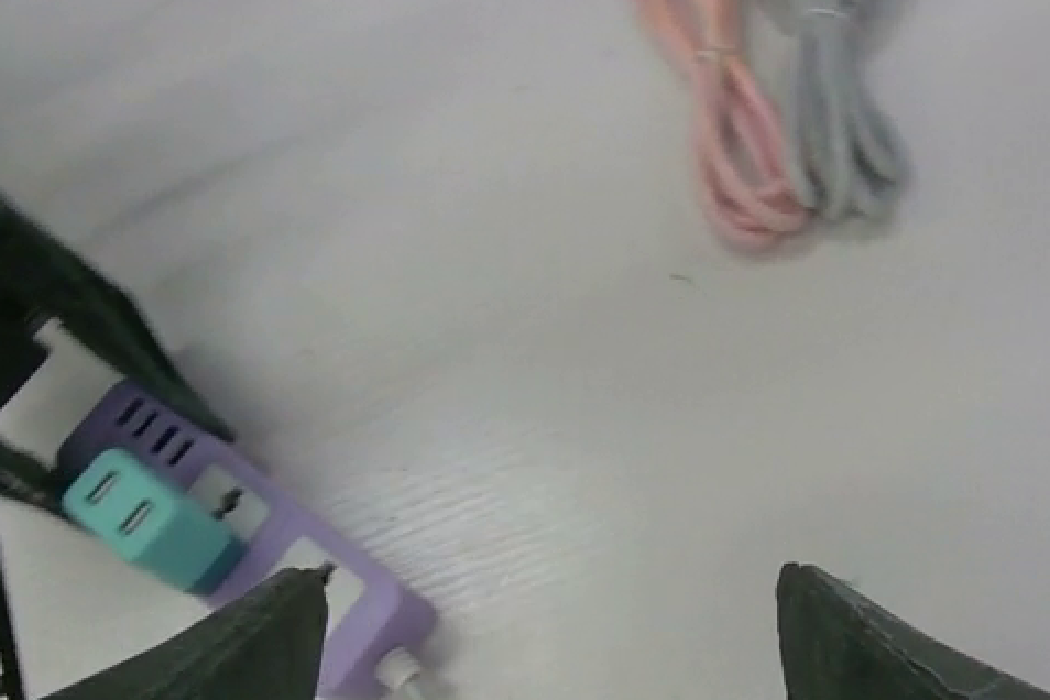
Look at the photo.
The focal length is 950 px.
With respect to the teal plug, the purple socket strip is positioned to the right in the frame.
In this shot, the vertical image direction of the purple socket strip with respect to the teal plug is down.
